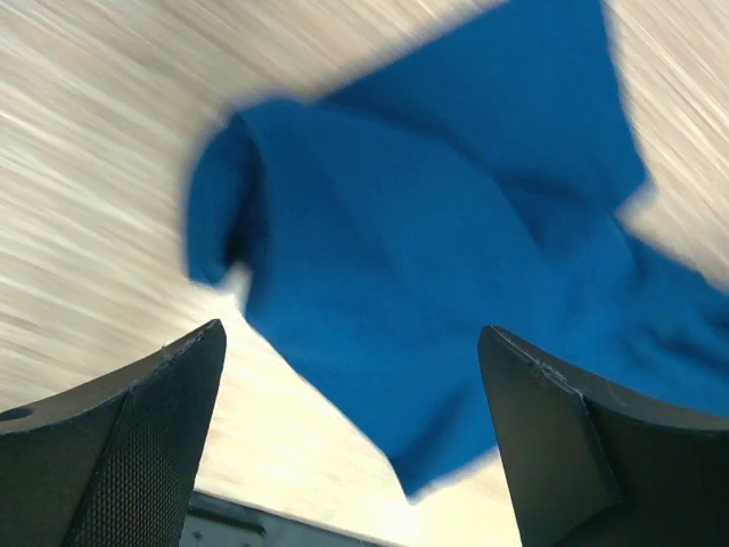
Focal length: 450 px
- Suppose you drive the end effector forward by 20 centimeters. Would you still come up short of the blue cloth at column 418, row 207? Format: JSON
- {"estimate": false}
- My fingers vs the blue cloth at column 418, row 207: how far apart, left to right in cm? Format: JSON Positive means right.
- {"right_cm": 3.6}
